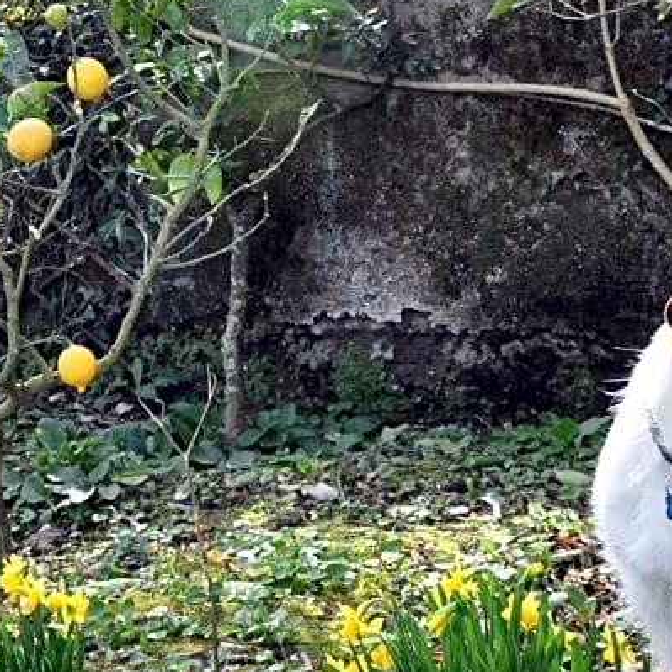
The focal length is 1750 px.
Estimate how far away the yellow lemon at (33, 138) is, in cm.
401.2
